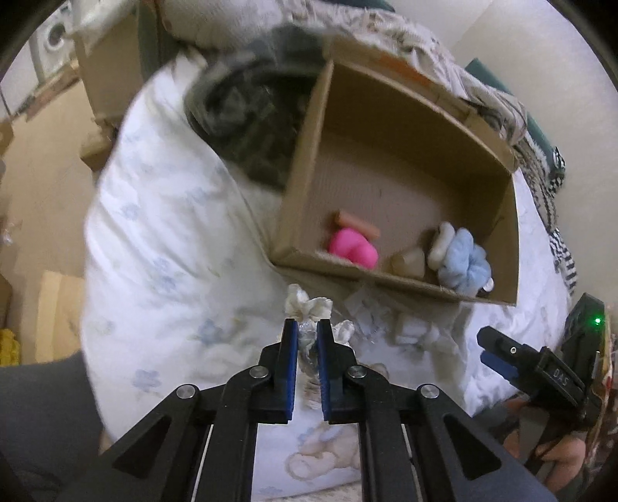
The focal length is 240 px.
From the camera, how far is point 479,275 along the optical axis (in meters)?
0.24

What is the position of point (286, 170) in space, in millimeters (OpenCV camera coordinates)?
(-21, -101, 245)

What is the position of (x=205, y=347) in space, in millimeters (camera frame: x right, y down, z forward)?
(-85, 71, 179)

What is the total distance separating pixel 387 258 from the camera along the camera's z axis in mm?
263

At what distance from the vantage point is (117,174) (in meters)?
0.20

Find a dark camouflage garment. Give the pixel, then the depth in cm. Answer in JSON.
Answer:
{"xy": [251, 112], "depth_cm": 21.5}

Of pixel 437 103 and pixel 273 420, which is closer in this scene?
pixel 273 420

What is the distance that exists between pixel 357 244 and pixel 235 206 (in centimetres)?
12.3

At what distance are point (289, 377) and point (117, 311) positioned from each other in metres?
0.18

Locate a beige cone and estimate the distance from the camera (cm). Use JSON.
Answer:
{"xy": [410, 261], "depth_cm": 25.3}

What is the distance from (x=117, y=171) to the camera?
0.20 meters

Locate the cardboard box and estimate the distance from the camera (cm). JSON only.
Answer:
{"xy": [390, 280], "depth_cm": 16.5}

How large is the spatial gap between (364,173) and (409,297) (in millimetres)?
158

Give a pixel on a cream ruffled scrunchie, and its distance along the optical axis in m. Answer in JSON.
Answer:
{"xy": [309, 307], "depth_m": 0.139}

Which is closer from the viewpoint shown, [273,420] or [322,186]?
[273,420]

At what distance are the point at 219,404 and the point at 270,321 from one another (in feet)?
0.46

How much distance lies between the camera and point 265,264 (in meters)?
0.21

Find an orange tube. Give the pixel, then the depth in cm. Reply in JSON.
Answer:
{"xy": [357, 222], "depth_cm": 24.3}

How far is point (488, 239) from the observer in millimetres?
264

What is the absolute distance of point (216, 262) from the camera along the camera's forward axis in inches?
7.93

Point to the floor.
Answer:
(35, 185)

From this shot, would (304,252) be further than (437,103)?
No

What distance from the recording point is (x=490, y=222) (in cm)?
26.2
